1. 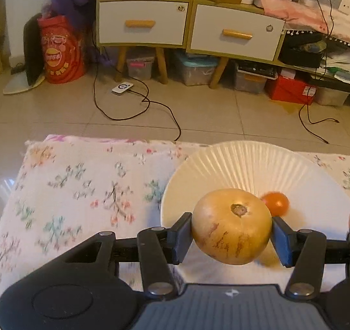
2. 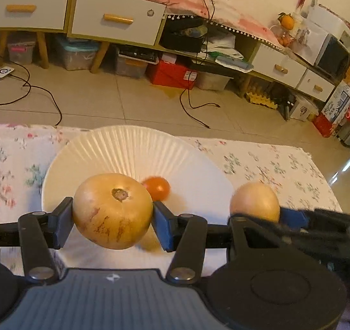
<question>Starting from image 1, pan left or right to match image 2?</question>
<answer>right</answer>
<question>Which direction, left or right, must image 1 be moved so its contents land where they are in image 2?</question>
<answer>left</answer>
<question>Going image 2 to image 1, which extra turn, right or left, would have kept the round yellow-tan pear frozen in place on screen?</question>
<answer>right</answer>
